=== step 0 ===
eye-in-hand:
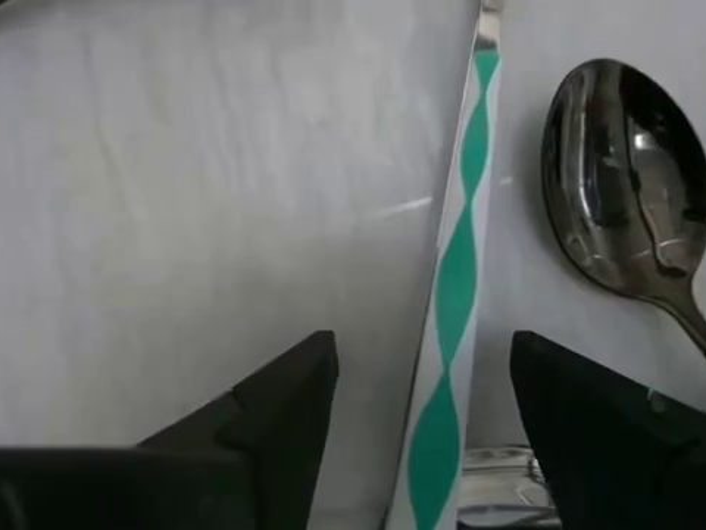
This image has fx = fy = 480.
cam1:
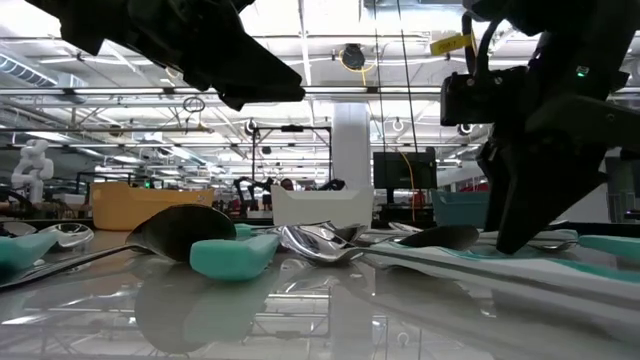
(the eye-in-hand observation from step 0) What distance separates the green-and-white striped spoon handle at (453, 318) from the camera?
Its depth is about 10 centimeters.
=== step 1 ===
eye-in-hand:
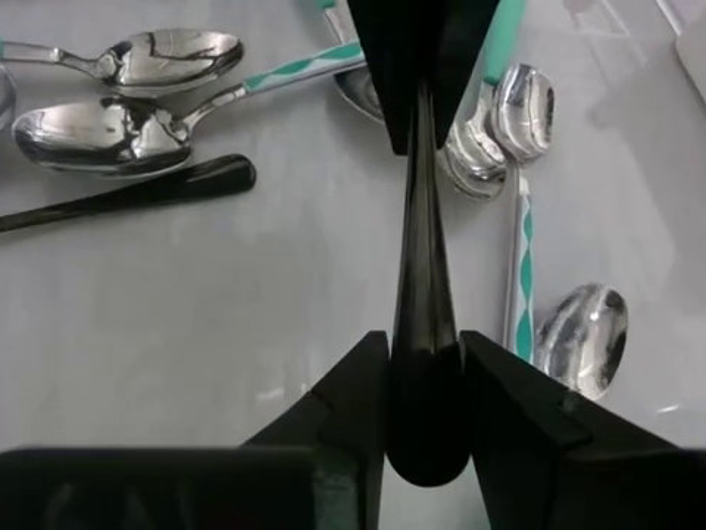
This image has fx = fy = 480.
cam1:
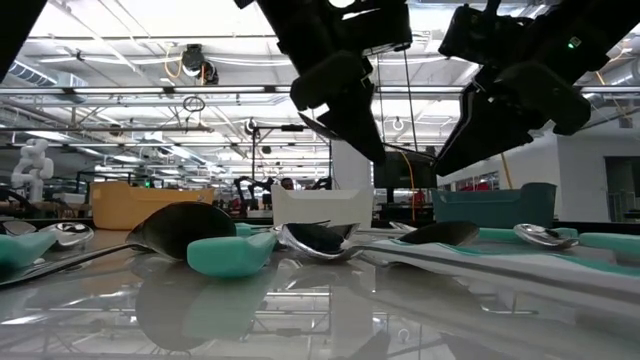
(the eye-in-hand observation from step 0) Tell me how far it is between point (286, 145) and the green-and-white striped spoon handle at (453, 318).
Straight line: 5 centimeters.
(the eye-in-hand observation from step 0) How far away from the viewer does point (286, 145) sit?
Approximately 10 centimeters.
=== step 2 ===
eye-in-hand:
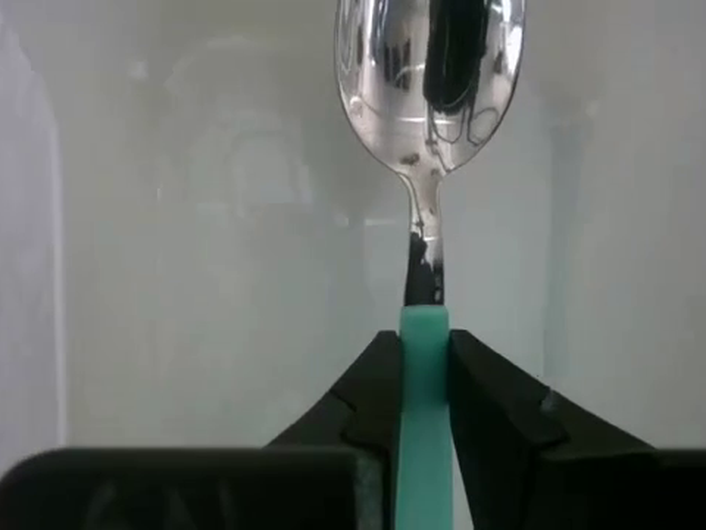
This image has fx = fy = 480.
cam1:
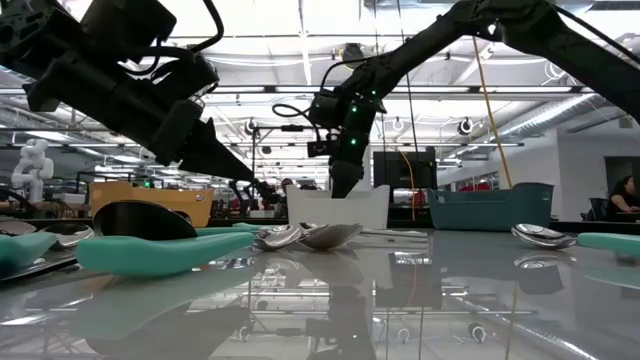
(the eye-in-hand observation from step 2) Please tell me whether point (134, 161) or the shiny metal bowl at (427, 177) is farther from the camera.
Point (134, 161) is further away.
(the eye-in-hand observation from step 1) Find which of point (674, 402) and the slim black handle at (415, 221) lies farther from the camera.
The farther one is point (674, 402).
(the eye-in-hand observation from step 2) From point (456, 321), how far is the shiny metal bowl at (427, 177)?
Just about 6 centimeters.
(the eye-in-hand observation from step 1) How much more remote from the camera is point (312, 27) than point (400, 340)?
Close to 14 centimeters.
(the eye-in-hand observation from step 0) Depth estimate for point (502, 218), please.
10 centimeters from the camera.
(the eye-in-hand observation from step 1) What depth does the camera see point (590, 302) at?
18 centimeters.
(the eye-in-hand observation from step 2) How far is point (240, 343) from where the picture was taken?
Maybe 15 centimeters.
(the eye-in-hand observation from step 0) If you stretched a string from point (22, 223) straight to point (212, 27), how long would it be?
I get 6 centimeters.
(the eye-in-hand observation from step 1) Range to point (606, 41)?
Looks like 31 centimeters.
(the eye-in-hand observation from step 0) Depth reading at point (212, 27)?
It's roughly 10 centimeters from the lens.
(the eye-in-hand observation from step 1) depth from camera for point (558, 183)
It's roughly 24 centimeters from the lens.
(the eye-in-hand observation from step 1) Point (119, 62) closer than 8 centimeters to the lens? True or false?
false
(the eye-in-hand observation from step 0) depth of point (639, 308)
I'd say 10 centimeters.
